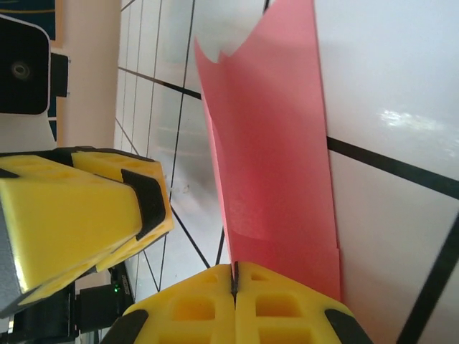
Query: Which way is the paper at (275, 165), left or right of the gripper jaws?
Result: Right!
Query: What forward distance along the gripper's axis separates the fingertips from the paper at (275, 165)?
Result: About 40 mm along the axis.
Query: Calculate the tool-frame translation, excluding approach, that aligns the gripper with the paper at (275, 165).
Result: Move the gripper 17 mm to the right and 23 mm up.
